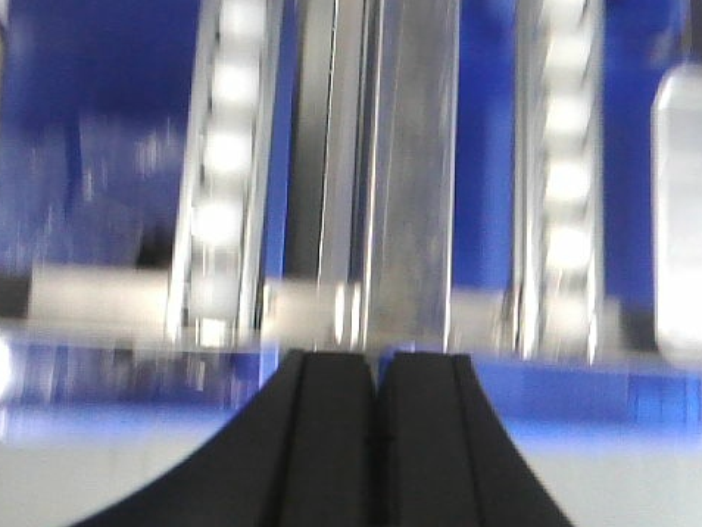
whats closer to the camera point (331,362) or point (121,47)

point (331,362)

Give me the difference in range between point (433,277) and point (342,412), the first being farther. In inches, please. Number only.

8.9

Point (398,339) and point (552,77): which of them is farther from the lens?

point (552,77)

